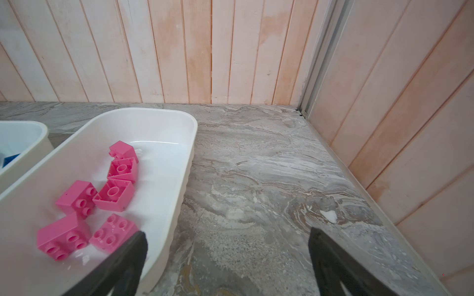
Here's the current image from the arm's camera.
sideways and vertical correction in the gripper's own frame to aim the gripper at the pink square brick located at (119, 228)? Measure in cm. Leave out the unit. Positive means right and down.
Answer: (-11.0, 6.6)
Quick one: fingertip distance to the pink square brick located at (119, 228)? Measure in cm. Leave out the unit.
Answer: 14.1
